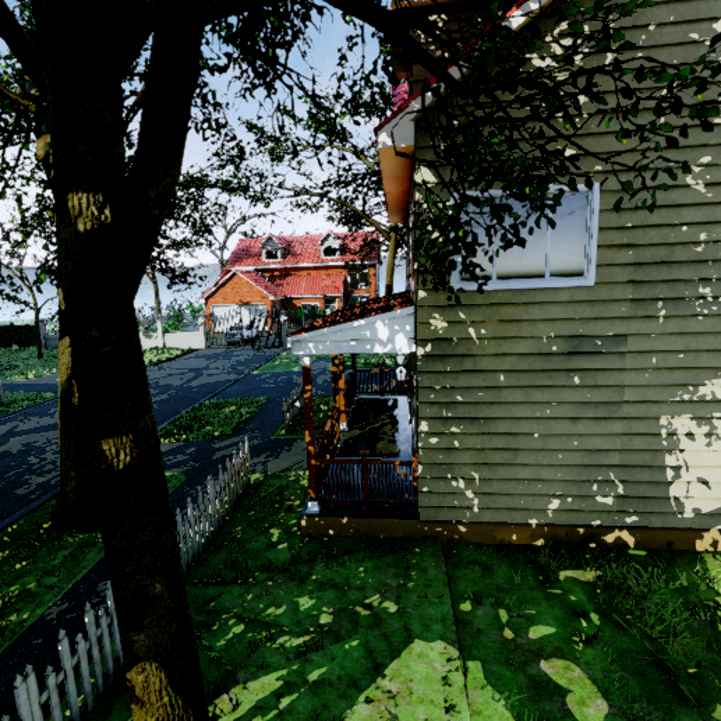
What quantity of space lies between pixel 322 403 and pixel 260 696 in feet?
38.2

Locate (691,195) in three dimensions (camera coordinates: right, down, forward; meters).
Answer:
(4.45, -2.23, 6.26)

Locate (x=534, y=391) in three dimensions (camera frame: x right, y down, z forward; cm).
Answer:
(262, 46, 689)

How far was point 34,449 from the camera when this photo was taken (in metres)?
12.7

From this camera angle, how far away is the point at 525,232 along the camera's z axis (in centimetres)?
655

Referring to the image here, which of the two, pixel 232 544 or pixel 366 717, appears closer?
pixel 366 717

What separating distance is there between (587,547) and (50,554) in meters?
8.87

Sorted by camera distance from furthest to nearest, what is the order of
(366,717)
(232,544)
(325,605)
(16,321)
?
(16,321)
(232,544)
(325,605)
(366,717)

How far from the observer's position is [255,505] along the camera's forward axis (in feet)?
28.5

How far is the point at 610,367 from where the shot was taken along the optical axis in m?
6.74

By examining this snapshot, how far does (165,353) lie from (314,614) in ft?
92.7

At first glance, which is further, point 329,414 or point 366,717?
point 329,414

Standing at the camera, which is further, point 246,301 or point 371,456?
point 246,301

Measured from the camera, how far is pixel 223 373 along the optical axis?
76.5 ft

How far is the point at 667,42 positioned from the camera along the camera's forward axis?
5.94 metres

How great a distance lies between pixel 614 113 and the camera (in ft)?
20.2

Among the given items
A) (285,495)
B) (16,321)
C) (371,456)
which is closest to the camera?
(285,495)

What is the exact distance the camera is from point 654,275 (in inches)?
255

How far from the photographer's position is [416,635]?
5477mm

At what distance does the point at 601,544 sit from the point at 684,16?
24.4 ft

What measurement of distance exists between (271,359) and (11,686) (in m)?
22.6

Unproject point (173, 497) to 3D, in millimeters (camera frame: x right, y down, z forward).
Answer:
(-4009, 2918, 9364)

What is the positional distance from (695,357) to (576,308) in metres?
1.80
